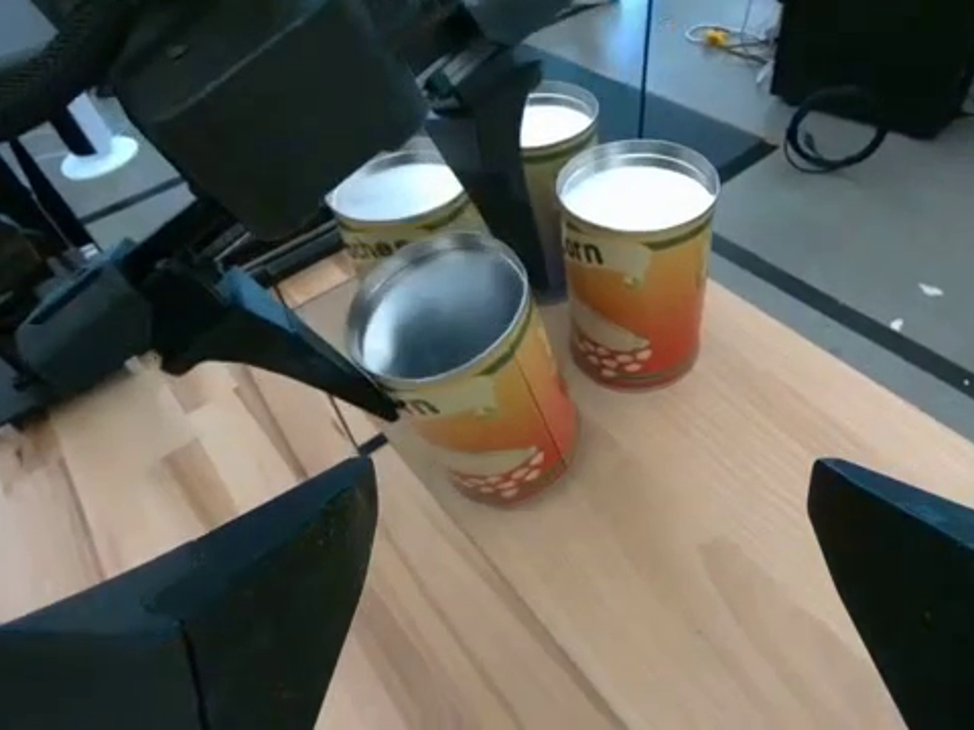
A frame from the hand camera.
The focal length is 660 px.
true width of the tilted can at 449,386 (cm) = 6
